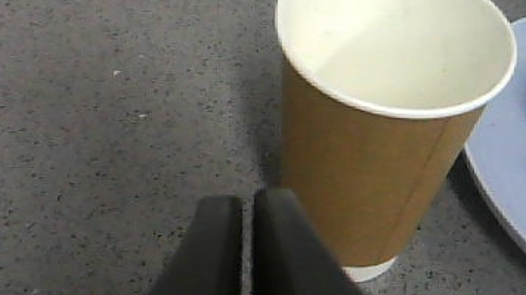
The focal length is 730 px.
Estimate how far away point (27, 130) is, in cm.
38.9
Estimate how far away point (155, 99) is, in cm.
41.1
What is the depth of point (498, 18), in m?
0.286
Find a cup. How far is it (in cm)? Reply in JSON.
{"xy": [398, 52], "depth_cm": 31.6}
